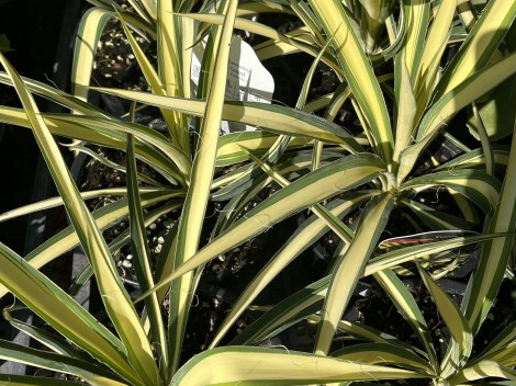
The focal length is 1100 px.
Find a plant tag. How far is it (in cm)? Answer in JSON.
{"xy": [238, 78], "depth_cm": 93.3}
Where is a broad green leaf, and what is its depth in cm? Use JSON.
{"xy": [504, 212], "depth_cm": 82.4}
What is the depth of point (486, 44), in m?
0.892
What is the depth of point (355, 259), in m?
0.776
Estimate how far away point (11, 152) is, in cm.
113.1
